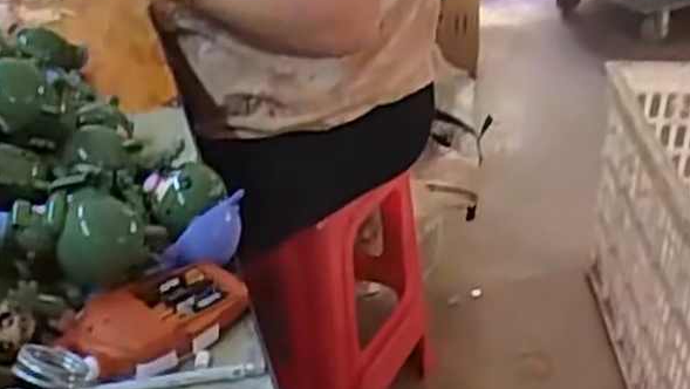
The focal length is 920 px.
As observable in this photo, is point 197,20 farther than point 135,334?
Yes

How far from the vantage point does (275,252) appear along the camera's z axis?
1.178 meters

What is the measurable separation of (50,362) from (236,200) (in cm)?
25.2

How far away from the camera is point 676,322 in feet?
4.262

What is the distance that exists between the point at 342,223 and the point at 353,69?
0.768 feet

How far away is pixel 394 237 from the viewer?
1598mm

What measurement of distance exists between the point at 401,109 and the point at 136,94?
0.330 m

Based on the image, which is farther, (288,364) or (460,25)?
(460,25)

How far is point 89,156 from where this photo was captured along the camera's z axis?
0.697 meters

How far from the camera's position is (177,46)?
1148 mm

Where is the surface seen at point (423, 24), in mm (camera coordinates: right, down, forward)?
(100, -218, 1186)

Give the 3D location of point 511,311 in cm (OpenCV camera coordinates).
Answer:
(32.1, 22.5, 177.9)

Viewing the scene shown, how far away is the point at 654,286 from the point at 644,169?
216mm

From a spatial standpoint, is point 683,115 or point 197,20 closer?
point 197,20

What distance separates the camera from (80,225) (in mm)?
565

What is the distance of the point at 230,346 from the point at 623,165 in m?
1.165

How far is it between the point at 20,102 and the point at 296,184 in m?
0.501

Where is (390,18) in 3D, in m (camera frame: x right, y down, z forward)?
(0.054, -0.208, 1.091)

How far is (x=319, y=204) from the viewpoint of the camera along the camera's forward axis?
117.9 cm

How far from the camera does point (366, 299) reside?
1.738 meters

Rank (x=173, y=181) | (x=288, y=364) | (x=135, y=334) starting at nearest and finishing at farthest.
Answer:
(x=135, y=334)
(x=173, y=181)
(x=288, y=364)

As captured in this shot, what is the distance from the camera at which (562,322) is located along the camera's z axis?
172.4 centimetres

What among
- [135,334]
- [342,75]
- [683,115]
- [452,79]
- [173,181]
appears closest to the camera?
[135,334]
